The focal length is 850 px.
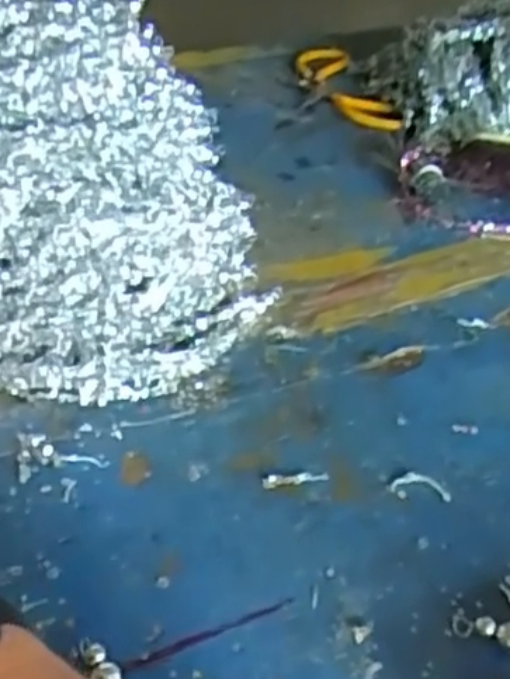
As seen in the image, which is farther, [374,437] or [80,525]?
[374,437]

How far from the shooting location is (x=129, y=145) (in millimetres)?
493

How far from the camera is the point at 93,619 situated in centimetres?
37.8

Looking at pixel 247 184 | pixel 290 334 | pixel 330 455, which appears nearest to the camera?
pixel 330 455

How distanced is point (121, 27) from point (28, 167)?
0.109 meters

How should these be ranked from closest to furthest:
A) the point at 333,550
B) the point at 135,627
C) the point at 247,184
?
the point at 135,627 → the point at 333,550 → the point at 247,184

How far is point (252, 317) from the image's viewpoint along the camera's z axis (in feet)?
1.826

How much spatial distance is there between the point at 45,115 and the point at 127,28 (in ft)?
0.262

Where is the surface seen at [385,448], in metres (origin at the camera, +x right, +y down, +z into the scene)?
(0.072, 0.060, 0.468)

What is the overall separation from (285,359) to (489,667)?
22.5cm

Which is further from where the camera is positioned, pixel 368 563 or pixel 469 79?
pixel 469 79

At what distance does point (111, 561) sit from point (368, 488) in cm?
13.9

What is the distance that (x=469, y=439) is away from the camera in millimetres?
485

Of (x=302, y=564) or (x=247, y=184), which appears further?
(x=247, y=184)

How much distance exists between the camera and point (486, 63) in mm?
771

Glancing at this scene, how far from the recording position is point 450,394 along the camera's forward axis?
517 mm

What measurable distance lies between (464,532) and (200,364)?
0.181m

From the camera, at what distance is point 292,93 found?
859mm

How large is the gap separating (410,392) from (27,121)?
0.272m

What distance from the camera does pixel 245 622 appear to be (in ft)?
1.244

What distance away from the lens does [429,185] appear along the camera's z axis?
2.270 feet

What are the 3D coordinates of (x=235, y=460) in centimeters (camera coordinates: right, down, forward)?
(-1.1, 6.5, 45.8)

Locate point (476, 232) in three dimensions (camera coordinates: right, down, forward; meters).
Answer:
(0.174, -0.084, 0.667)
